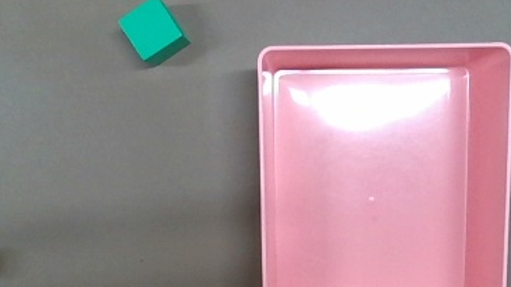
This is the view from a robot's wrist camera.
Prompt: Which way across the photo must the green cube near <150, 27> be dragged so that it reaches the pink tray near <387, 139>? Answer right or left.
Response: right

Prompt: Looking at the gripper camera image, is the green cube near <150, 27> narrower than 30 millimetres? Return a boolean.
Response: false

